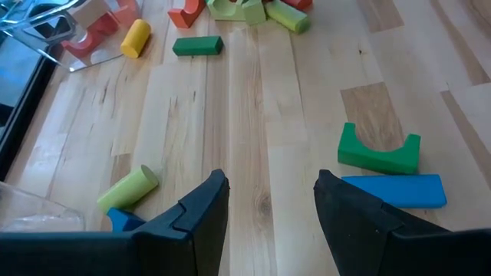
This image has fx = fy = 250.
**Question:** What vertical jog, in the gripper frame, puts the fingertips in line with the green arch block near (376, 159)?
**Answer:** 3.0 cm down

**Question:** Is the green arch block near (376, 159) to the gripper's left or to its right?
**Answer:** right

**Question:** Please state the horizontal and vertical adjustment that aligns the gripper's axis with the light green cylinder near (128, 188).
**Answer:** 13.9 cm to the left / 8.4 cm down

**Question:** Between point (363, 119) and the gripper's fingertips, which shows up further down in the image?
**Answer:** the gripper's fingertips

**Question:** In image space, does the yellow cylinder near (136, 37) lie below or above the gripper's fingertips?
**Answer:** above

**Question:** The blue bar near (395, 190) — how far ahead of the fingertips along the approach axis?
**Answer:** approximately 7.9 cm

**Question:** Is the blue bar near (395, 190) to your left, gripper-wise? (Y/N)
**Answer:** N

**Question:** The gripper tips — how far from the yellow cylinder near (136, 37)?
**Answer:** approximately 39.8 cm

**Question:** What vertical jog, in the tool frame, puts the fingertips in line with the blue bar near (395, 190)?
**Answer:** 5.2 cm down

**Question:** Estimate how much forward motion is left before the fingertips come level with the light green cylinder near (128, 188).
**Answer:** approximately 13.6 cm

